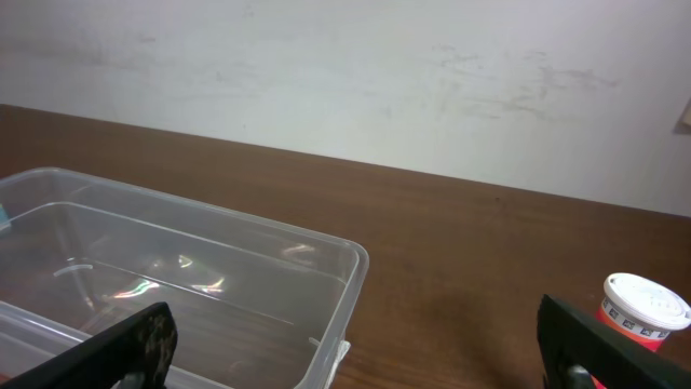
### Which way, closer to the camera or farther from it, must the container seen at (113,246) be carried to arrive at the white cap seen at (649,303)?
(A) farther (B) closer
(B) closer

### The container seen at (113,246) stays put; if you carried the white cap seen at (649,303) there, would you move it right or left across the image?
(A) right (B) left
(B) left

